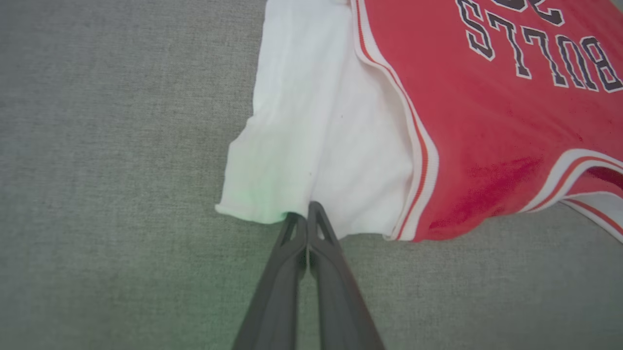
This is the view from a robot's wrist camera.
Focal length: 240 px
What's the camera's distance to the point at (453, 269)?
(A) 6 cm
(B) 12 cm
B

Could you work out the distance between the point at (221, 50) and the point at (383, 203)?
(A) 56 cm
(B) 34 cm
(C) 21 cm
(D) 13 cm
D

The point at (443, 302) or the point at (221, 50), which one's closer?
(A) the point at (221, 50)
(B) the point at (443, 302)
B

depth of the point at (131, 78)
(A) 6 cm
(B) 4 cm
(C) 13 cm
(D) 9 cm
C

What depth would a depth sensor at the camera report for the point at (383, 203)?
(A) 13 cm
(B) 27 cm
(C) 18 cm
A

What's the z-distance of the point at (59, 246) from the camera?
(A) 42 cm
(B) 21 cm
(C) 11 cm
C

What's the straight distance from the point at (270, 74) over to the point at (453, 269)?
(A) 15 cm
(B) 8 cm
A

